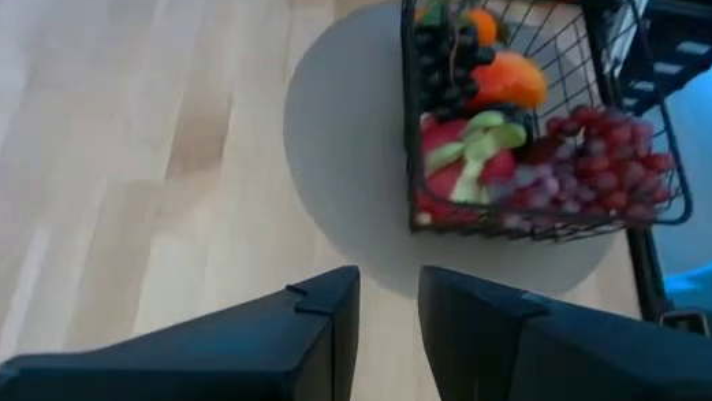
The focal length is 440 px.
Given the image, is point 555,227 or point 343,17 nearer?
point 555,227

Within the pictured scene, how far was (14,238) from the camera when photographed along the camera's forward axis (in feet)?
1.168

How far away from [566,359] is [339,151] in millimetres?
409

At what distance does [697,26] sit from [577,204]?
0.449 meters

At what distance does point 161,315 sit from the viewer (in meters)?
0.355

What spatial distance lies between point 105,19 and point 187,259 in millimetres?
282

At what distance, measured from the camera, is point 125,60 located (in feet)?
1.467

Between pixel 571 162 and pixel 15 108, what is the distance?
1.643 ft

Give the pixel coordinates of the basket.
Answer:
(532,138)

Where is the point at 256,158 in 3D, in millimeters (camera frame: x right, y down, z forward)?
(-97, -41, 431)

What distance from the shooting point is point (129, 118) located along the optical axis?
422 mm

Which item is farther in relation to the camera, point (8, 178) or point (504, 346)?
point (8, 178)

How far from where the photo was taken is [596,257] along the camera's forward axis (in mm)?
461

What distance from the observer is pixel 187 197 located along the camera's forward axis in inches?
15.78

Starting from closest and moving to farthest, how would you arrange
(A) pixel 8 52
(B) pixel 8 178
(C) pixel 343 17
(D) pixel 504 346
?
(D) pixel 504 346
(B) pixel 8 178
(A) pixel 8 52
(C) pixel 343 17

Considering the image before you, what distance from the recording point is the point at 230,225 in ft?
1.307

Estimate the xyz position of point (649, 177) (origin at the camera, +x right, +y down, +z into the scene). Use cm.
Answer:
(22.6, -1.8, 34.1)

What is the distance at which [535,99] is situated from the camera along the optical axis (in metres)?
0.468
